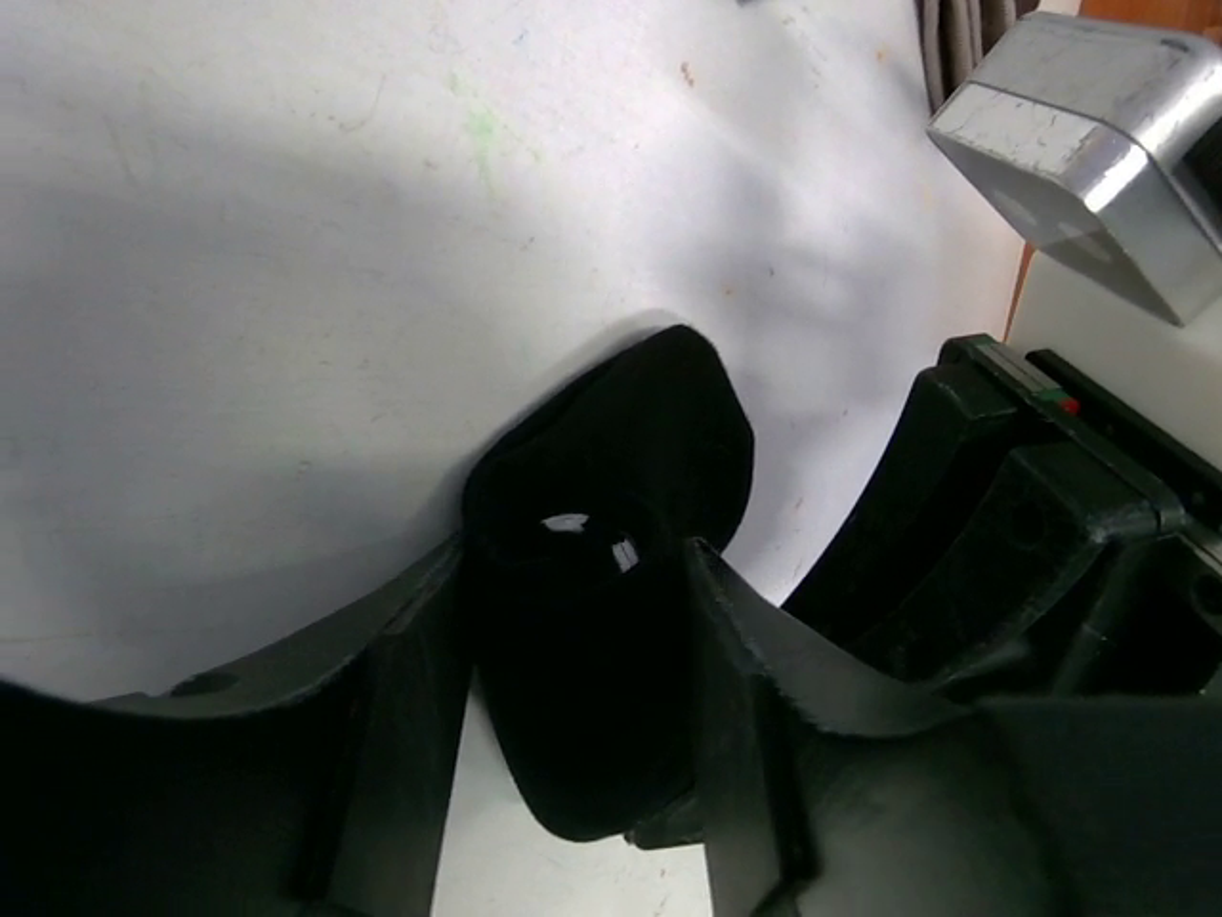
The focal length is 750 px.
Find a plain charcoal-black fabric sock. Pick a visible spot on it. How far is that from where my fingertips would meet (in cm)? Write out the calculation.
Where the fingertips would meet: at (578, 552), depth: about 14.9 cm
Plain charcoal-black fabric sock: at (631, 467), depth: about 16.4 cm
Ahead = object depth - fingertip depth = 16.4 - 14.9 = 1.5 cm
Right of the fingertips: about 1.1 cm
Down from the fingertips: about -1.7 cm
Straight-line distance = sqrt(ahead^2 + right^2 + down^2) = sqrt(1.5^2 + 1.1^2 + (-1.7)^2) = 2.5 cm
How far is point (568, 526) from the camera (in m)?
0.161
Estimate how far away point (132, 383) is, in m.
0.101
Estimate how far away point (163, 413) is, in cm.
10.5
